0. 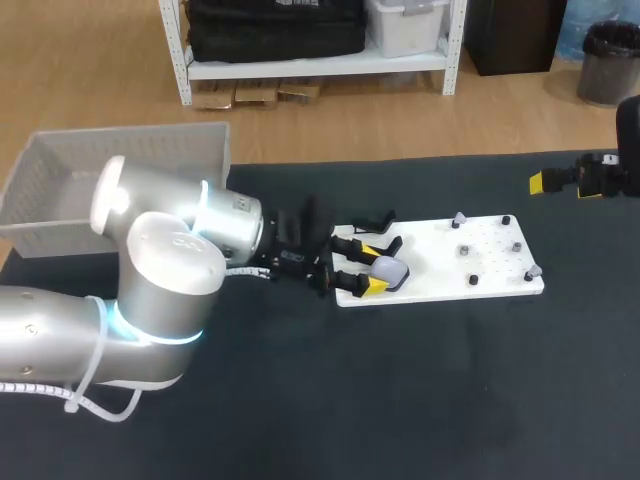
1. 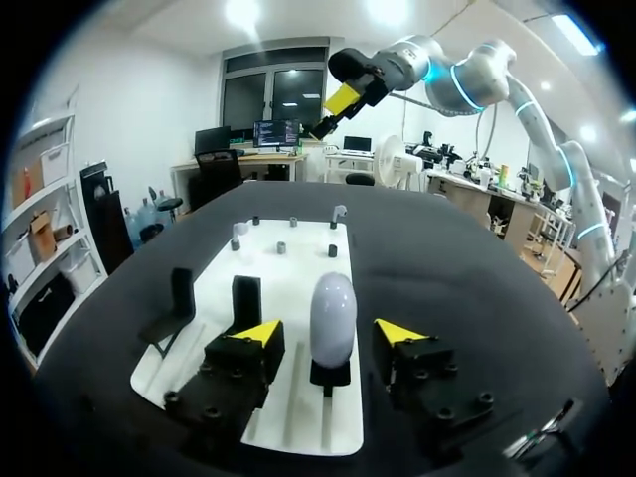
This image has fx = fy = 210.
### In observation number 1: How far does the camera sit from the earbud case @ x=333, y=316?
Estimated at 0.3ft.

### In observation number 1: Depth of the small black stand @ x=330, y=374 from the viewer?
It's roughly 0.3ft from the lens.

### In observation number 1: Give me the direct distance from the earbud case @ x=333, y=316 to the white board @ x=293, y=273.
Roughly 0.4ft in a straight line.

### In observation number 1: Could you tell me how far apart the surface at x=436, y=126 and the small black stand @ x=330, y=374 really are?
roughly 10.2ft

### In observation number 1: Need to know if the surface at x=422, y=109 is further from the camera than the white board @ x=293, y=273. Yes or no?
Yes.

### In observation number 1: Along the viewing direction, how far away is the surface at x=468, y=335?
The surface at x=468, y=335 sits about 0.5ft away.

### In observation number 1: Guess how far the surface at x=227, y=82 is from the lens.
Estimated at 7.5ft.

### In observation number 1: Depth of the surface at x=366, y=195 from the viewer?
Somewhere near 1.8ft.

